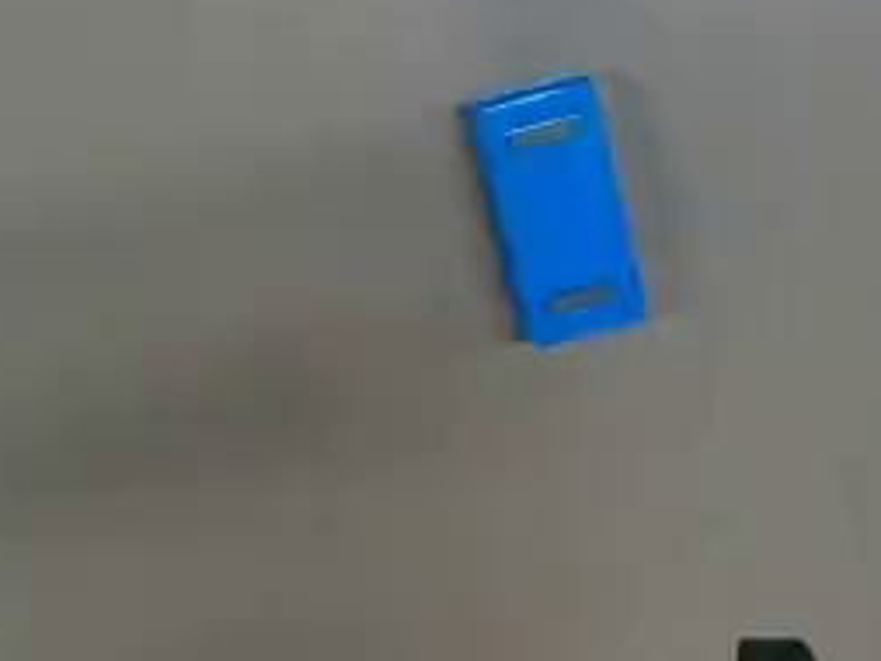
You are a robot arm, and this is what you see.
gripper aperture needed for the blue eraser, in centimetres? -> I'd say 5.4 cm.
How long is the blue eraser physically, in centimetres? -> It's 10.8 cm long.
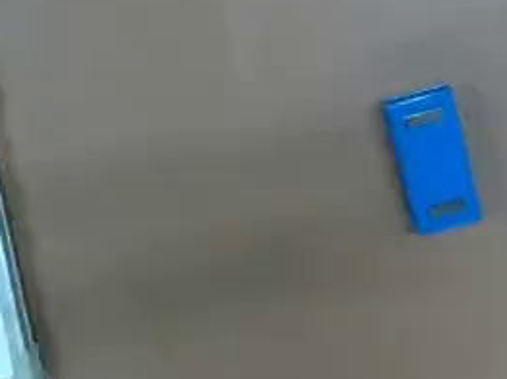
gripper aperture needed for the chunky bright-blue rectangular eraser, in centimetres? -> I'd say 5.3 cm.
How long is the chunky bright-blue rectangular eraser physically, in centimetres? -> It's 10.7 cm long.
